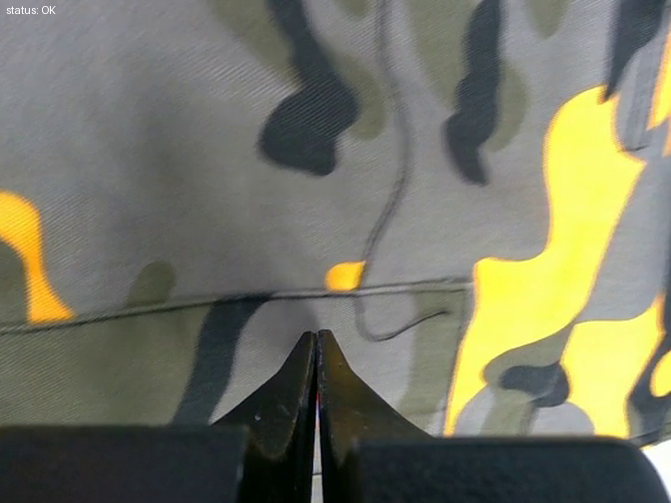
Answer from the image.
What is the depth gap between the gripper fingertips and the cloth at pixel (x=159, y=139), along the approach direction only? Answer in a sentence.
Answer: The approach-axis offset between the TCP and the cloth at pixel (x=159, y=139) is 43 mm.
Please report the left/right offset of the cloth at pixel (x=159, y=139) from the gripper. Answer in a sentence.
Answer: Seen from the wrist camera, the cloth at pixel (x=159, y=139) is offset from the fingertips by 44 mm to the left.
